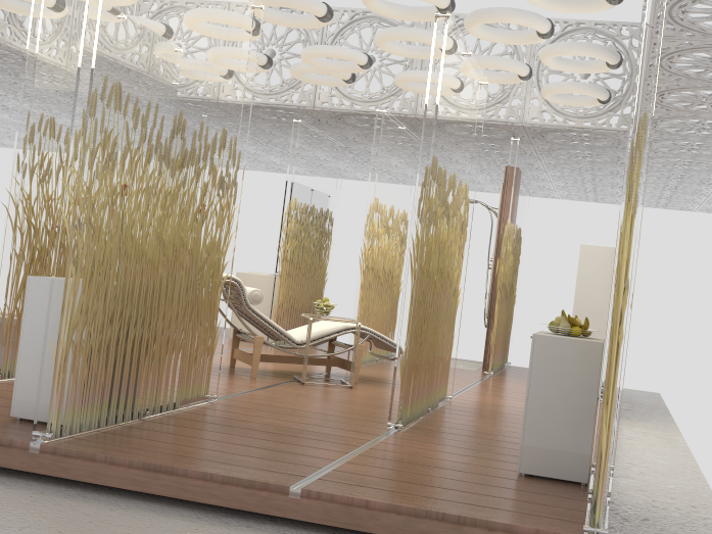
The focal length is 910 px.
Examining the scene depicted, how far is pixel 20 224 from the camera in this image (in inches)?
231

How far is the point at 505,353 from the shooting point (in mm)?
10695

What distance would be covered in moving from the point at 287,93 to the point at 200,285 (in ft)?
18.6

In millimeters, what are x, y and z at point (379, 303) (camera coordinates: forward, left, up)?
(9723, -255, -394)

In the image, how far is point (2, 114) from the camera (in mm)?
14774

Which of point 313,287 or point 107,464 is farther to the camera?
point 313,287

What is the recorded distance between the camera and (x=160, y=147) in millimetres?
4903

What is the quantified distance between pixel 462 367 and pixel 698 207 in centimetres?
720

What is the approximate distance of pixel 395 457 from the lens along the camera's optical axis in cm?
472

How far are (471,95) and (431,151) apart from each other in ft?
4.12

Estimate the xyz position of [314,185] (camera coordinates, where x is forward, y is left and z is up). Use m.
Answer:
(11.06, 0.50, 0.99)

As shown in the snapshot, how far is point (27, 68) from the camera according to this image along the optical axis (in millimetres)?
5866

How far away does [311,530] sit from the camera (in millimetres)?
3831

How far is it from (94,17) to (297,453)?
2307 millimetres

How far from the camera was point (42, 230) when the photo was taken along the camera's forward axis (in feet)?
20.0

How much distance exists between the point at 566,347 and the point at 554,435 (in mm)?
449

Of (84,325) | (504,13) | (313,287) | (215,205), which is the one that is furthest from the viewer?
(313,287)

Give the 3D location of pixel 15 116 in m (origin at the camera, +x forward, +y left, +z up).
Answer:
(14.81, 5.39, 2.39)

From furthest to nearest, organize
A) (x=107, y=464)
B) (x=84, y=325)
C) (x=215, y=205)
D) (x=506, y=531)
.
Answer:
(x=215, y=205) → (x=84, y=325) → (x=107, y=464) → (x=506, y=531)

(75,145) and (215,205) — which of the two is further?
(215,205)

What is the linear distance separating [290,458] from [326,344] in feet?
23.3

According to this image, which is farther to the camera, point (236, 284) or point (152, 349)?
point (236, 284)

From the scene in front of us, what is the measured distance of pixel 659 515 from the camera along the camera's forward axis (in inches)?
187
